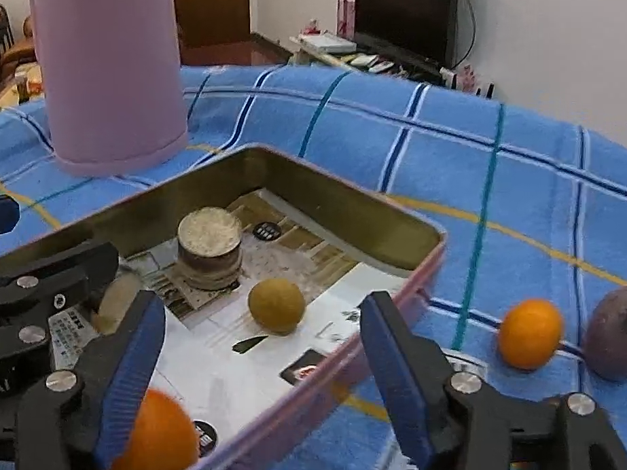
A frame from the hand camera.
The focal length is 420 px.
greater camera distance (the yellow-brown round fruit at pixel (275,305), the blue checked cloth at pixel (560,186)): The blue checked cloth.
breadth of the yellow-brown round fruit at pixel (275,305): 2.8 centimeters.
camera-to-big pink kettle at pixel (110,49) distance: 30.4 centimeters.
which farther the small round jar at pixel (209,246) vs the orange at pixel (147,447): The small round jar.
